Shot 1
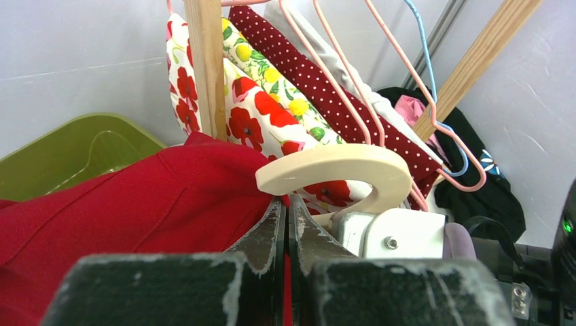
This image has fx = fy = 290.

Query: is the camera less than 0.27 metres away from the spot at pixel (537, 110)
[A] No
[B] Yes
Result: A
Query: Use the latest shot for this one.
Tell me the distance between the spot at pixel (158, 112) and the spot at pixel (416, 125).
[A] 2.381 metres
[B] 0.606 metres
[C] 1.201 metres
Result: B
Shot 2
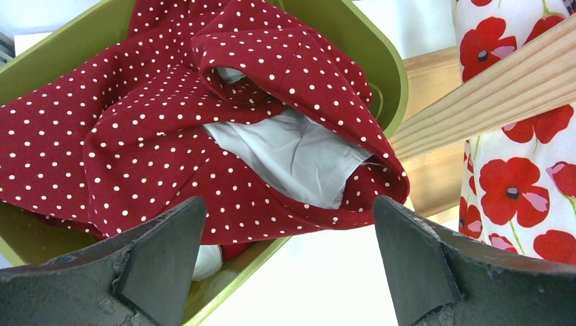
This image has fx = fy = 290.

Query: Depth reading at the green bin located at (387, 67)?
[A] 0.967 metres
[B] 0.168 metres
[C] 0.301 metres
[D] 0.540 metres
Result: C
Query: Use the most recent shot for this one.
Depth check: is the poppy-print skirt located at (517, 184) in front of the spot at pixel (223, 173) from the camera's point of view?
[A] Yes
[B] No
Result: B
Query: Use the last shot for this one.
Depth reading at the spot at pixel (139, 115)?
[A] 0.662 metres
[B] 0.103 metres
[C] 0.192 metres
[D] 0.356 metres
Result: C
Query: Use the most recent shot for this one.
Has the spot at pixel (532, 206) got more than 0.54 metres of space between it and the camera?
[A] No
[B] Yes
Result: A
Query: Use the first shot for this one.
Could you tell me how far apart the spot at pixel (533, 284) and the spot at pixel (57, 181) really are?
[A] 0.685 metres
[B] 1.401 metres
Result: A
